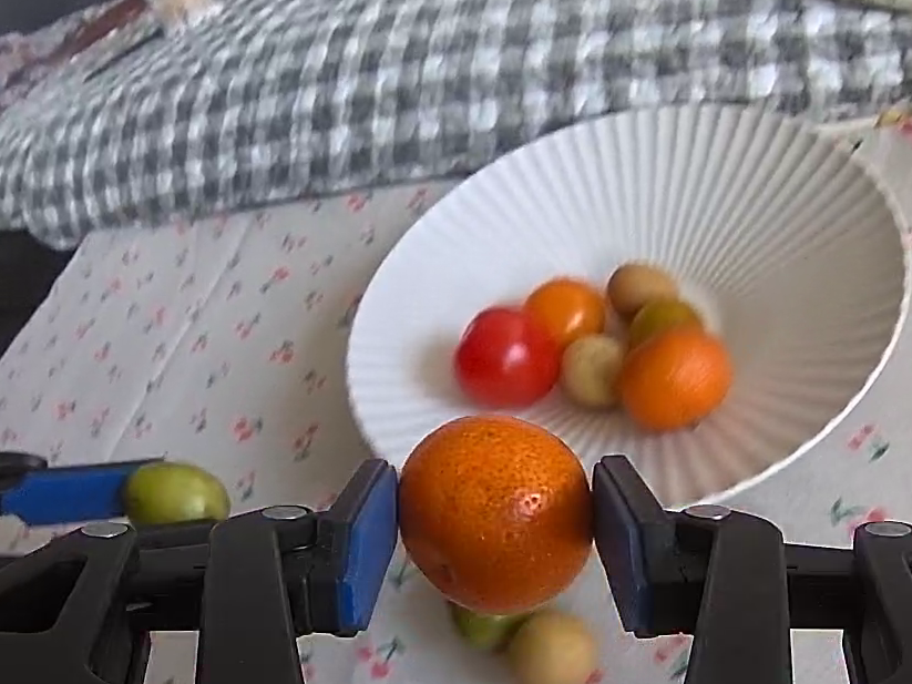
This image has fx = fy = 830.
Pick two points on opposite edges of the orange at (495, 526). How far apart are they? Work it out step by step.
True size ≈ 3.3 cm
Edges: (495, 416), (495, 614)
Apparent size = 614 - 416 = 198 px
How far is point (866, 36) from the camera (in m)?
0.370
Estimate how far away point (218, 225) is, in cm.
53.0
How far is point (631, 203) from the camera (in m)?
0.364
